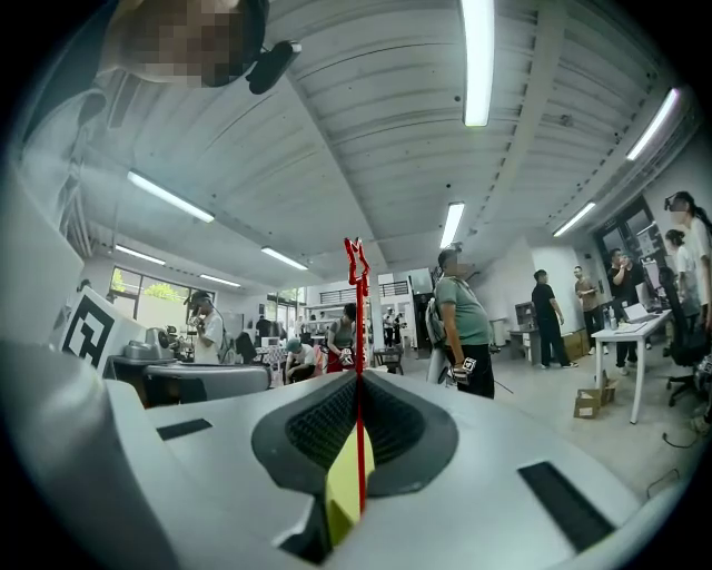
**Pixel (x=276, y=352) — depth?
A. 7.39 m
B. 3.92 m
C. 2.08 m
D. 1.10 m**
B. 3.92 m

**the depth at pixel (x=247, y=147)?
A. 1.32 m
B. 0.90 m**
A. 1.32 m

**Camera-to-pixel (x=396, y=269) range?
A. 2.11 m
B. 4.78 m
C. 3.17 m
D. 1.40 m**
B. 4.78 m

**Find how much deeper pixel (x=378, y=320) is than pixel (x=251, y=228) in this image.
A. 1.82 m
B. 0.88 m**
A. 1.82 m

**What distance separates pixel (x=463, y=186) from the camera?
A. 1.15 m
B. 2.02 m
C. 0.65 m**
B. 2.02 m

